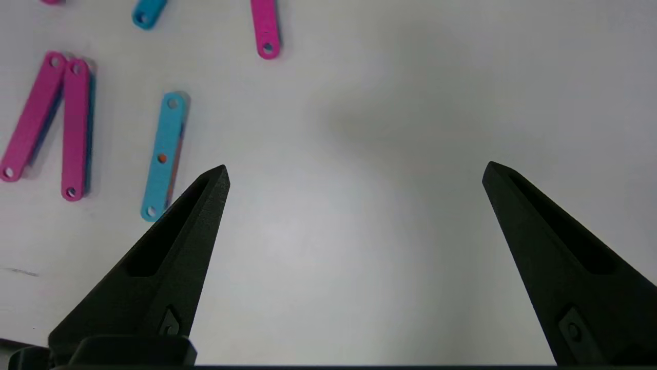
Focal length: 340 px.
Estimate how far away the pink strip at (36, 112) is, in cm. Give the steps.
Real size ≈ 12.9 cm
Edges: (7, 181), (61, 54)
Size in the image = √((61 − 7)² + (181 − 54)²) = 138 px
Distance from the camera = focal length × real size ÷ size in the image = 340 × 12.9 ÷ 138 = 31.8 cm
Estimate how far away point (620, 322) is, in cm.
6.7
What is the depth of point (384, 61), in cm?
29.9
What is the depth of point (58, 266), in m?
0.323
